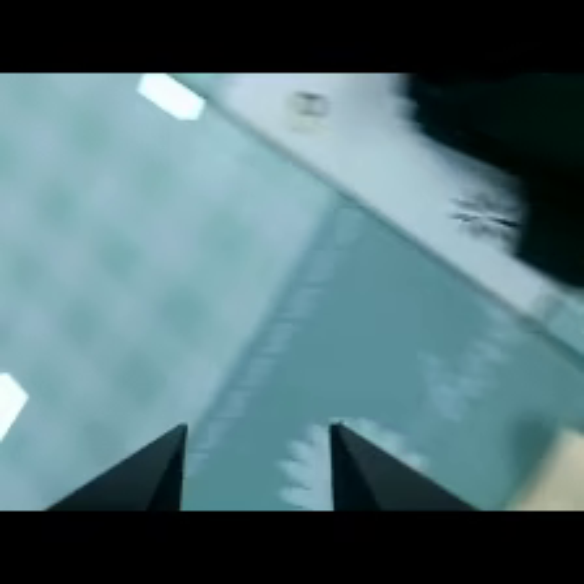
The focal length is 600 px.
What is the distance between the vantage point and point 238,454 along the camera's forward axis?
479 millimetres

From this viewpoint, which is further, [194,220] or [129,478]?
[194,220]

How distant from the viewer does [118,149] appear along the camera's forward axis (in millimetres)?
541

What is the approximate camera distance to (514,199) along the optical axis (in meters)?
0.415

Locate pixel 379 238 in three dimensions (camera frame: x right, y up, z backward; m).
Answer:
(0.095, 0.065, -0.450)

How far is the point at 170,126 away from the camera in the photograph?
1.711 feet

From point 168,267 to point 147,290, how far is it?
29 millimetres

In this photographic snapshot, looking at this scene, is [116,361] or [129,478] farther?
[116,361]

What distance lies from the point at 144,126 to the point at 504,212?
0.310 metres

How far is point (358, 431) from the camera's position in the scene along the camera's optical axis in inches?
17.48

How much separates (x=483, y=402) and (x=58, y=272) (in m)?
0.390

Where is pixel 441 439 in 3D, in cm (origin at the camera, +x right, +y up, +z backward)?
(13.3, -8.1, -42.1)

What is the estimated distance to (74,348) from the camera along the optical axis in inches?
21.80

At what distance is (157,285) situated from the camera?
521mm

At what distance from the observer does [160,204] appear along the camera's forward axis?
1.714 ft

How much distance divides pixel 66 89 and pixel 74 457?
1.125 feet

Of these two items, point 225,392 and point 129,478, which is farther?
point 225,392

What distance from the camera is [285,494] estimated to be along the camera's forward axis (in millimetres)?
460

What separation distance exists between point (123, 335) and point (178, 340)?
5.7cm

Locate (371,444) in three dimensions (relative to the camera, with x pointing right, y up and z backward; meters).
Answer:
(0.035, -0.035, -0.176)

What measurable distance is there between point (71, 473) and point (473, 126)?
443 mm
